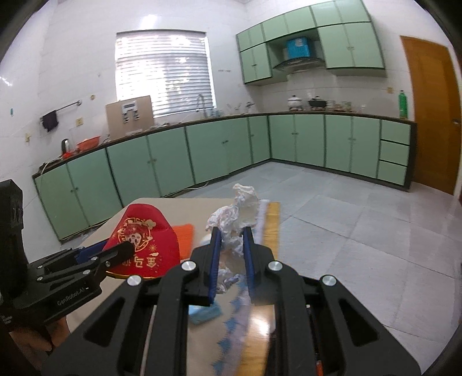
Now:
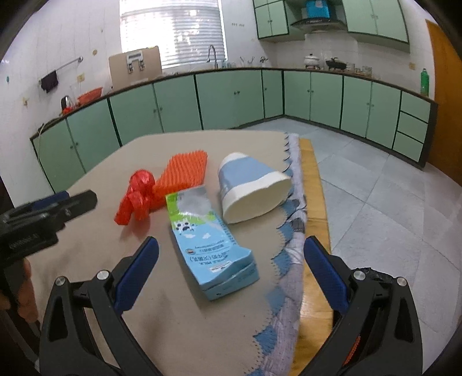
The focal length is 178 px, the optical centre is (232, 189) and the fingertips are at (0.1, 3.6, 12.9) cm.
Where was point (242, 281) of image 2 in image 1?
[211, 314]
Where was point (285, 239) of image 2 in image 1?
[240, 289]
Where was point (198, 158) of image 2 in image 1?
[186, 231]
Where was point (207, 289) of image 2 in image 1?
[192, 317]
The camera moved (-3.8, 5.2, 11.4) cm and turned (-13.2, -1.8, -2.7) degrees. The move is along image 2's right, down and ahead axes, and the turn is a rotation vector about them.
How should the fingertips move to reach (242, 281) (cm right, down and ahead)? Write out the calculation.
Same point in image 1: (211, 314)
Lens distortion: too large to triangulate
Depth by eye: about 12.7 cm
Right of the camera: about 0.8 cm
Down from the camera: about 7.3 cm
Offset = (right, down, depth) - fingertips = (0.8, 7.3, 12.7) - (0.1, 3.6, 12.9) = (0.7, 3.7, -0.2) cm
Between the fingers? no
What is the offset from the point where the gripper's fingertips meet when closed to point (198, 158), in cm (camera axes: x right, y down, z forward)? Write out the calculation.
Same point in image 1: (186, 231)
Lens distortion: too large to triangulate
Depth by eye: about 29.3 cm
Right of the camera = (x - centre x) * depth / focal length = (198 - 232) * 29.3 / 178 = -5.6 cm
Down from the camera = (y - centre y) * depth / focal length = (158 - 189) * 29.3 / 178 = -5.1 cm
Offset = (right, down, depth) - fingertips = (-5.6, -5.1, 29.3) - (0.1, 3.6, 12.9) = (-5.7, -8.7, 16.4) cm
Between the fingers? no
